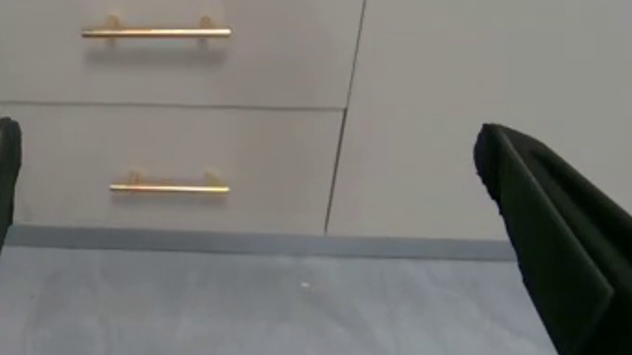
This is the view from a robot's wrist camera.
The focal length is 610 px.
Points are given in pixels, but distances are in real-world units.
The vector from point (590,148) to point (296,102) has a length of 35.7 centimetres.
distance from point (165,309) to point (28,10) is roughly 41.3 centimetres
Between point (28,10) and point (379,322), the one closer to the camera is point (28,10).
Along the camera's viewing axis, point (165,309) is 78.6 centimetres out.
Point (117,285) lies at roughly 80.0 centimetres from the camera.
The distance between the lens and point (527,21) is 64.8 centimetres.
